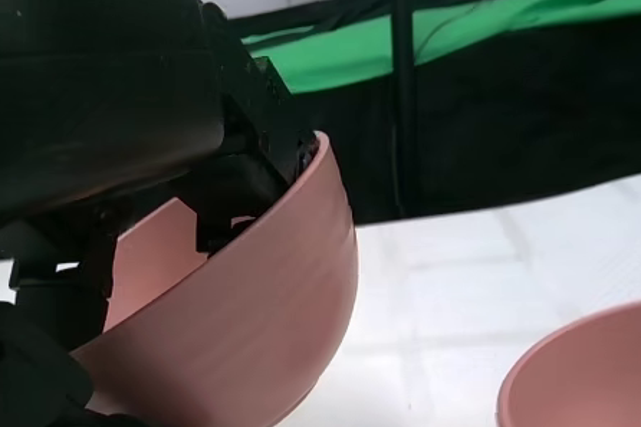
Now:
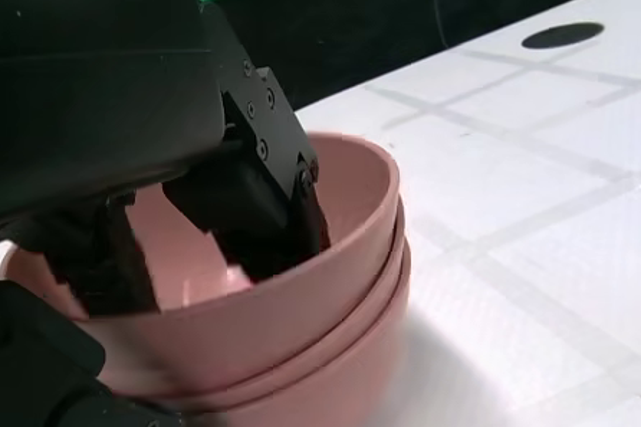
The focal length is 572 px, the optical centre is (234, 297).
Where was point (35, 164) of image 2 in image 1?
on the gripper
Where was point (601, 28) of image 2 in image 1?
out of view
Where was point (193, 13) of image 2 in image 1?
on the gripper
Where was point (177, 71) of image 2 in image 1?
on the gripper
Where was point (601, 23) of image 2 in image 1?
out of view
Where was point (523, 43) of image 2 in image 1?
out of view
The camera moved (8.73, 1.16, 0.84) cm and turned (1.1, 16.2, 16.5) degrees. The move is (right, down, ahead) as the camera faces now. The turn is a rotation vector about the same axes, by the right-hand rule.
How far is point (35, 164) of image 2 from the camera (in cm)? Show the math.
Same point in image 1: it moves with the camera, so can't triangulate
Depth by eye ~ 6.9 cm
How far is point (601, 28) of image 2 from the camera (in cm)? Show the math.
Same point in image 1: out of view, so can't triangulate
Depth by eye ~ 44.1 cm
